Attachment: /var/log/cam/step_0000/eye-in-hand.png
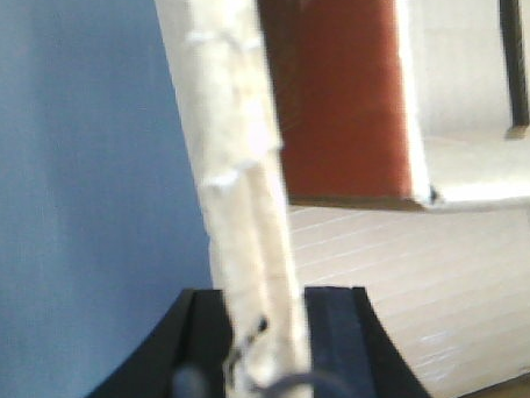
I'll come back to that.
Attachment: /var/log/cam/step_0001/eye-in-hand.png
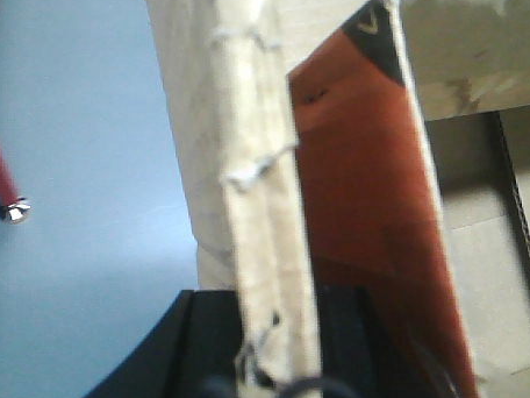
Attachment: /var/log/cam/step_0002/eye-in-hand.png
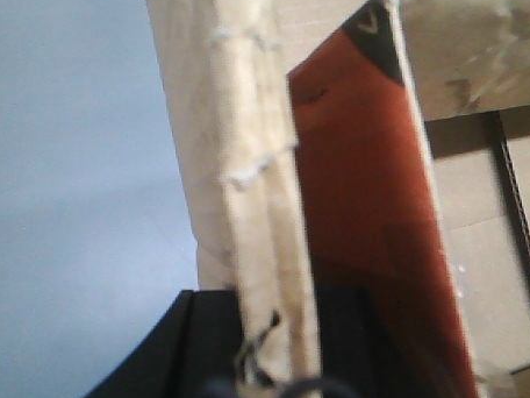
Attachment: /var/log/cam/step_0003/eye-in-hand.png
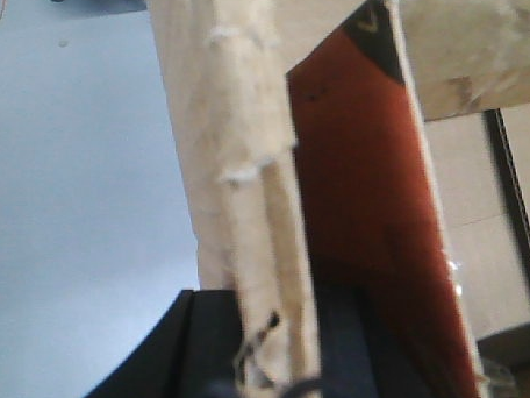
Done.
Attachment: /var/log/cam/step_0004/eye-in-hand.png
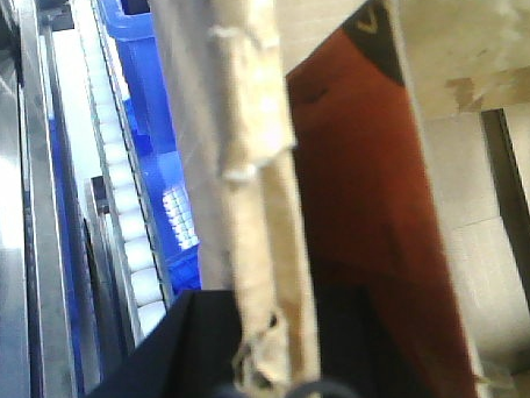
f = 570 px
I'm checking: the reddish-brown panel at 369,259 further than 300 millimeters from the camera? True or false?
False.

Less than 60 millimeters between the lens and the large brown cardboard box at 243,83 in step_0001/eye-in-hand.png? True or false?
False.

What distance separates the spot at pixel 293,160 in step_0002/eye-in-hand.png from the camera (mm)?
Around 91 millimeters.

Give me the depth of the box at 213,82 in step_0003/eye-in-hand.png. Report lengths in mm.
Around 89 millimeters.

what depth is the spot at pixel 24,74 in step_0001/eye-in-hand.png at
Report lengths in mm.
Around 1413 millimeters.

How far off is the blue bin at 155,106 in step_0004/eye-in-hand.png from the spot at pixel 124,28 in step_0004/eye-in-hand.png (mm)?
Around 98 millimeters.

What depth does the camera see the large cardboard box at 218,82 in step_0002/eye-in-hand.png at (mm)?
Around 90 millimeters.

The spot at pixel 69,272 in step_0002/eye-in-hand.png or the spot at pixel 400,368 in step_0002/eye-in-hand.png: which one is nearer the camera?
The spot at pixel 400,368 in step_0002/eye-in-hand.png.

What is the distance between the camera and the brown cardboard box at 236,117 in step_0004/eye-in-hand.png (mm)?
Around 75 millimeters.

